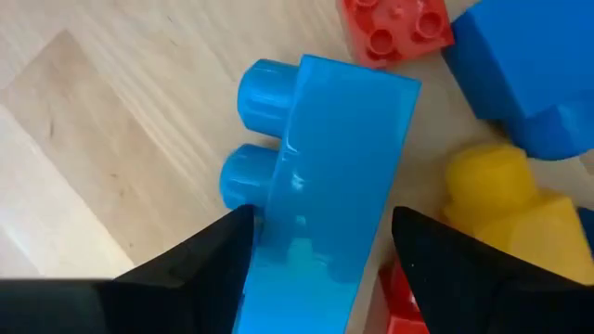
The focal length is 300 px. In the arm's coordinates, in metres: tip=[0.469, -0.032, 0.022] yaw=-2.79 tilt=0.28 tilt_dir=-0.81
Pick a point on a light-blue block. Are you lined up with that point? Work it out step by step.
Light-blue block: pixel (325, 176)
Going straight down, the gripper lands at: (327, 222)
Offset right in the picture ≈ -0.001 m
Offset up in the picture ≈ 0.017 m
Picture right, in the arm's axes = (cos(yaw), sin(yaw)) = (cos(-2.79), sin(-2.79)) = (-0.939, -0.344)
Picture up, in the arm's axes = (-sin(yaw), cos(yaw)) = (0.344, -0.939)
Move = offset right × picture right + offset up × picture up = -0.001 × (-0.939, -0.344) + 0.017 × (0.344, -0.939) = (0.007, -0.016) m
New position = tip + move = (0.469, -0.032) + (0.007, -0.016) = (0.476, -0.048) m
Length of the move = √(0.007² + (-0.016)²) = 0.017 m
Lined up (within 0.02 m)? 0.017 < 0.02, so yes
